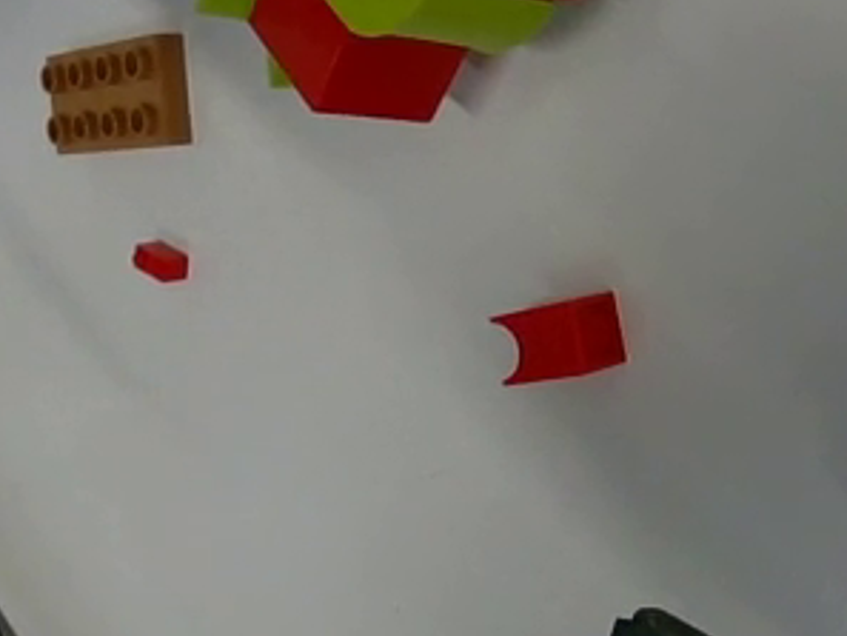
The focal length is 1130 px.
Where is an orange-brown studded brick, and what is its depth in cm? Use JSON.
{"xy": [118, 89], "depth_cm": 34.3}
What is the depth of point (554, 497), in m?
0.27
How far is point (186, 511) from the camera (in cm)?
38.1
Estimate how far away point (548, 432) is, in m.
0.26
